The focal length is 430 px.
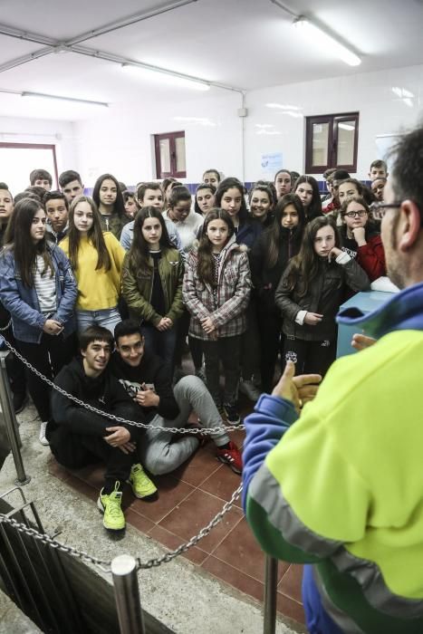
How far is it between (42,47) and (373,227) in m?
5.34

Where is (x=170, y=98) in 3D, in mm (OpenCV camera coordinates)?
(-905, -4855, 9609)

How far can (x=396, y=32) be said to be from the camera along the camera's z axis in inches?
209

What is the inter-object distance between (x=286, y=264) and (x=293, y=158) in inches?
226

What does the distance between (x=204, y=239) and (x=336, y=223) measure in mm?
1062

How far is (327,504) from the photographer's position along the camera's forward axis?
725mm

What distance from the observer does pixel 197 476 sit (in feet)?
9.51

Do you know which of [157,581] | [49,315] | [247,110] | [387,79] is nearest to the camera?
[157,581]

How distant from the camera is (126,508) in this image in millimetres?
2627

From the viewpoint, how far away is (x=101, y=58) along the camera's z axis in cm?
643

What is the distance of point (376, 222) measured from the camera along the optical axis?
139 inches

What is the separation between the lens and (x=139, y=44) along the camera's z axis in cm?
588

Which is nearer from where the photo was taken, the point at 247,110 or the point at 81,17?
the point at 81,17

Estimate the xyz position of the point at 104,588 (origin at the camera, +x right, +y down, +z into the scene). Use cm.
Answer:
(-54, 137, 219)

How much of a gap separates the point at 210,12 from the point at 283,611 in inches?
213

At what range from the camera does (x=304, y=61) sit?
6598mm

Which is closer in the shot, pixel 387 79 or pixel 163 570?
pixel 163 570

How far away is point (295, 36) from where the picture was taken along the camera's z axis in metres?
5.50

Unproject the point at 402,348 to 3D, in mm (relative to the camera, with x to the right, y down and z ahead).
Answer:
(316, 52, 715)

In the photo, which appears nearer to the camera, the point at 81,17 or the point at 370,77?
the point at 81,17

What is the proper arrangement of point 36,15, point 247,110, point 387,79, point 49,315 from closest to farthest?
point 49,315 < point 36,15 < point 387,79 < point 247,110

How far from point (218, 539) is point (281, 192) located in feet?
13.5

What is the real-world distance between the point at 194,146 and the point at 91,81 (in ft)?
8.75
